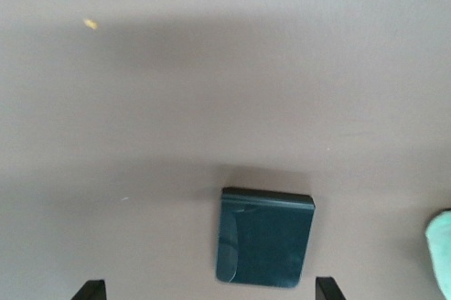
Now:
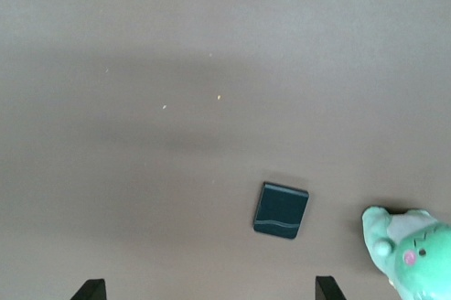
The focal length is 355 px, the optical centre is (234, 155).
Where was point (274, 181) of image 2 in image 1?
[243, 184]
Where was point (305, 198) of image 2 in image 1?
[308, 211]
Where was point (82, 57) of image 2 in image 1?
out of view
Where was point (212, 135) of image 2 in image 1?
[99, 111]
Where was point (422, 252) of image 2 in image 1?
out of view
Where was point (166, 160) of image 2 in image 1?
[27, 172]
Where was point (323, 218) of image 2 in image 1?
[348, 241]
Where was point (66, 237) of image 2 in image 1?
out of view
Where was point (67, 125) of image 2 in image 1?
out of view
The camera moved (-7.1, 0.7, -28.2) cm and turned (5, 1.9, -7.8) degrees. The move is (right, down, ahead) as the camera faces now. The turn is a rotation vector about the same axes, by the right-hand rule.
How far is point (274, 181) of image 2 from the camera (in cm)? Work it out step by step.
In image 1: (243, 184)
Lens distortion: small
Corrected for the turn = (243, 184) rotated by (-5, -1.9, 7.8) degrees = (225, 216)
Disparity in x = 225 − 274 = -49 px
Pixels from centre = 225 − 234 = -9 px
Depth = (focal length × move right − pixels from centre × move ahead) / disparity = (355 × (-7.1) − (-9) × (-28.2)) / (-49) = (-2520.5 − 253.8) / (-49) = -2774.3 / (-49) = 56.6 cm
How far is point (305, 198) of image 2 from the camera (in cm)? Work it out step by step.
In image 1: (308, 211)
Lens distortion: small
Corrected for the turn = (308, 211) rotated by (-5, -1.9, 7.8) degrees = (287, 252)
Disparity in y = 252 − 198 = 54 px
Pixels from centre = 252 − 155 = 97 px
Depth = (focal length × move down − pixels from centre × move ahead) / disparity = (355 × 0.7 − 97 × (-28.2)) / 54 = (248.5 − (-2735.4)) / 54 = 2983.9 / 54 = 55.3 cm
